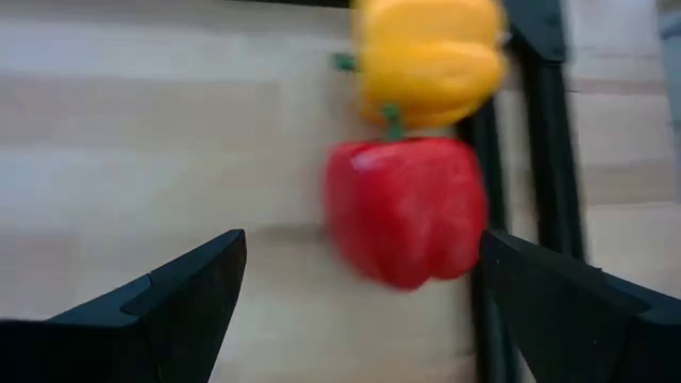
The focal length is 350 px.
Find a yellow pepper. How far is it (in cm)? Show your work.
Location: (427, 59)
Edge pixels: (355, 70), (507, 62)
Size in the image = sqrt((507 - 355)^2 + (70 - 62)^2) = 152 px
Physical size ≈ 7.9 cm
Distance from the camera = focal length * physical size / size in the image = 350 * 7.9 / 152 = 18.2 cm
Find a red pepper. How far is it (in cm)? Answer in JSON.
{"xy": [404, 207], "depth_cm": 15.7}
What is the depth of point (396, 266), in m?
0.169
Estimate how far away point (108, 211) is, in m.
0.192
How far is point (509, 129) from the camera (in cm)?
23.7
